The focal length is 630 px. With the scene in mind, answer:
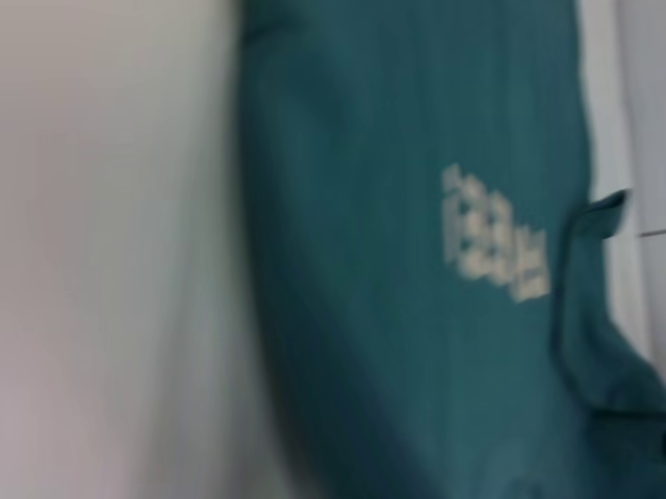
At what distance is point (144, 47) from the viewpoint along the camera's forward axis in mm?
176

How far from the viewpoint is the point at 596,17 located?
2.620 ft

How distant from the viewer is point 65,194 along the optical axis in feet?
0.507

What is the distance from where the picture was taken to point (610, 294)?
66.1cm

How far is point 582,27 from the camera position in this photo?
2.315 feet

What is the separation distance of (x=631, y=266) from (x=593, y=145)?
226 millimetres

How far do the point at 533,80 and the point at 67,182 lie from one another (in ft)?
1.409

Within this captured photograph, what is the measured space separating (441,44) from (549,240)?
20.5 cm

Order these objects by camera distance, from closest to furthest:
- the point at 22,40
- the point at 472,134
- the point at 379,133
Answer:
the point at 22,40, the point at 379,133, the point at 472,134

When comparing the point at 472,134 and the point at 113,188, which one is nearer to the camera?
the point at 113,188

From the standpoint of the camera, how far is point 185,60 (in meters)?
0.189

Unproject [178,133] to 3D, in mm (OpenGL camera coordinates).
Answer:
(-43, 35, -184)

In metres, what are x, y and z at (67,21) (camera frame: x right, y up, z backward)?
(-0.063, 0.057, -0.156)

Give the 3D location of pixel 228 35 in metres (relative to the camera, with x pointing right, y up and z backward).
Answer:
(-0.032, 0.071, -0.206)

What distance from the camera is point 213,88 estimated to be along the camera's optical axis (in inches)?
7.79

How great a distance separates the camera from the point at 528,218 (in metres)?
0.450

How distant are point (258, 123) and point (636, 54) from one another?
0.887 meters

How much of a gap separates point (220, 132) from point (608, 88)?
745 millimetres

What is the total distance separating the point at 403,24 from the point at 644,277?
2.277 feet

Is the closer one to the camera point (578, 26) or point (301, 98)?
point (301, 98)

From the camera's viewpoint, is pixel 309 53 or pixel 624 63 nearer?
pixel 309 53

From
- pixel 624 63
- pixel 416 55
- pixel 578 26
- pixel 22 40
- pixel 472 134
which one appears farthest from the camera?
pixel 624 63

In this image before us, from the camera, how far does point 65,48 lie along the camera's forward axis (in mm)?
155
